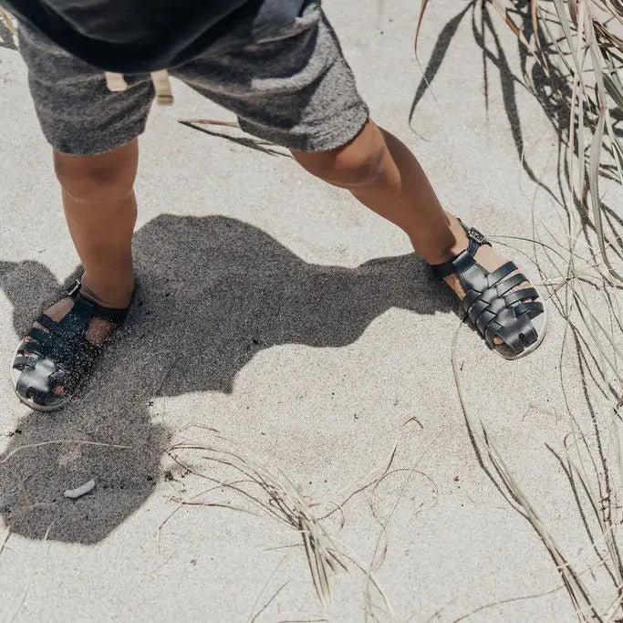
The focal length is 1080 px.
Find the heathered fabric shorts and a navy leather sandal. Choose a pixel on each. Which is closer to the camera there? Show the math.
Heathered fabric shorts: at (233, 77), depth ≈ 90.2 cm
Navy leather sandal: at (497, 301), depth ≈ 118.7 cm
Compare the depths: 90.2 < 118.7
Closer to the camera: heathered fabric shorts
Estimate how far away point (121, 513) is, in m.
1.092
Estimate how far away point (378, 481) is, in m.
1.107
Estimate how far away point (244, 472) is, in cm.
111.5
